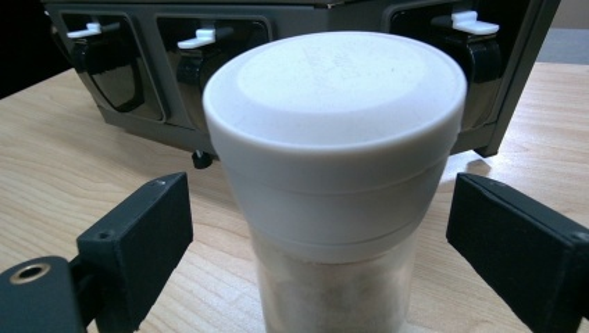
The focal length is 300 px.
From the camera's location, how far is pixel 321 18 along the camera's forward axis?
14.4 centimetres

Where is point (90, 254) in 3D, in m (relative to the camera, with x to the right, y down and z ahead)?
(-0.041, 0.018, 0.060)

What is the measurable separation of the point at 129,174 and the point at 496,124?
0.298m

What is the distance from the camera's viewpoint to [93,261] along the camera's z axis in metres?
0.061

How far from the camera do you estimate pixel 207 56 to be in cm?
16.7

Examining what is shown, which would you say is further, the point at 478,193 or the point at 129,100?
the point at 129,100

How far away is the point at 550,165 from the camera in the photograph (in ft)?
0.737

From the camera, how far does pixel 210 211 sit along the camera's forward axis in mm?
227

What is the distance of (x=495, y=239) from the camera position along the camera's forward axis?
0.257ft

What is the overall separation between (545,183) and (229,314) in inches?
9.12

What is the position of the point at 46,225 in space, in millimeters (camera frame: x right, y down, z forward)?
(-192, 45, 233)

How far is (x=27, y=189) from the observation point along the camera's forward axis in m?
0.267

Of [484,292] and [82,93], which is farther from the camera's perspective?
[82,93]

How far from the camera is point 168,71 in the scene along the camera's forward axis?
0.690 ft

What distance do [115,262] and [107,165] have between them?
258 mm

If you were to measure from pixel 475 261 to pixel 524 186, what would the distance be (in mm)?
165

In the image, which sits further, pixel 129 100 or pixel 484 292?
pixel 129 100
